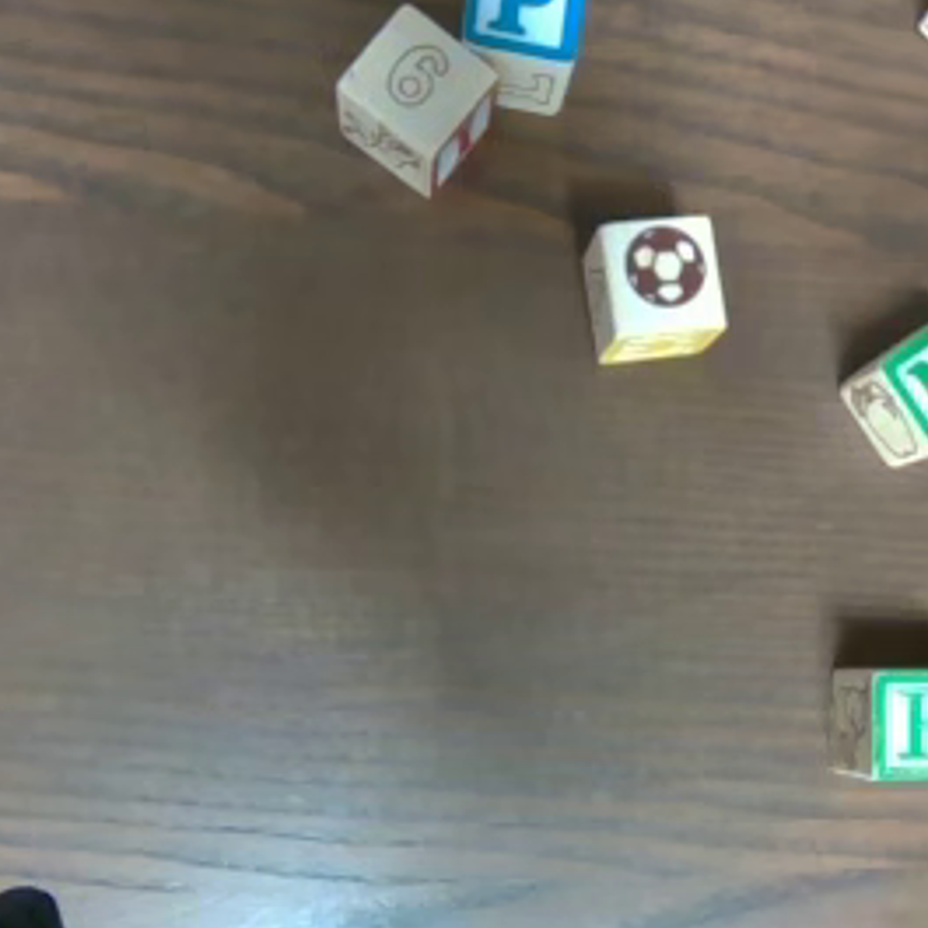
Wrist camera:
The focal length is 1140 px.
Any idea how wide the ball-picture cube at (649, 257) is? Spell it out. thirty-four millimetres
